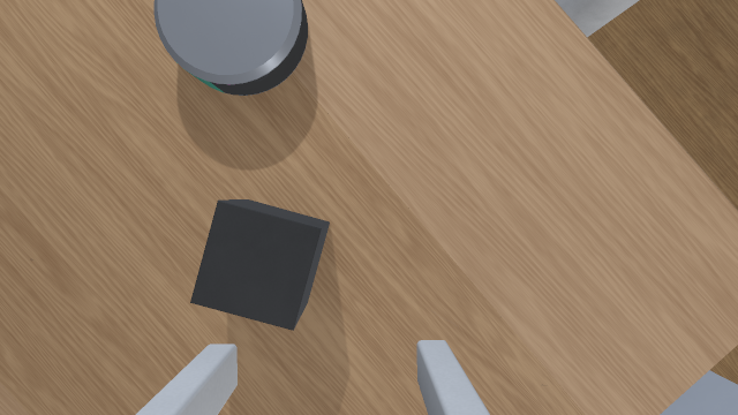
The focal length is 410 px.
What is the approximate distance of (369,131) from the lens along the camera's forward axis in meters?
0.27

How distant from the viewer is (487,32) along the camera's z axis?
0.27 meters

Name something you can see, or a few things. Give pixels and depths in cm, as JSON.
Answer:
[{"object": "block", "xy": [260, 262], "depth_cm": 21.4}, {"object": "can", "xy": [234, 40], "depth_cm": 23.1}]

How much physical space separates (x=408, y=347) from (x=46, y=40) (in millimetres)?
311

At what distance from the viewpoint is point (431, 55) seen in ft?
0.88

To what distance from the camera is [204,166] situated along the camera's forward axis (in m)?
0.27

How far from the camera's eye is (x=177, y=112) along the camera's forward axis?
10.49 inches

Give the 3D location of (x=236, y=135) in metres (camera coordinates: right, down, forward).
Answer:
(-0.087, -0.047, 0.267)

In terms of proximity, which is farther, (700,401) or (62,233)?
(700,401)

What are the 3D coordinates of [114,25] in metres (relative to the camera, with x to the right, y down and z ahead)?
(-0.165, -0.118, 0.264)

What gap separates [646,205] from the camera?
27.3 centimetres

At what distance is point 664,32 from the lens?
3.215 ft

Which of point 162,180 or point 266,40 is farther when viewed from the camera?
point 162,180

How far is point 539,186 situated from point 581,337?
106mm

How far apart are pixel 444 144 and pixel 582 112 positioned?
0.310 feet

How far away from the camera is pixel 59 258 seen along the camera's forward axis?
268mm

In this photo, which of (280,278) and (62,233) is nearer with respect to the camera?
(280,278)

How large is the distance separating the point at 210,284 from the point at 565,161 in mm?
233
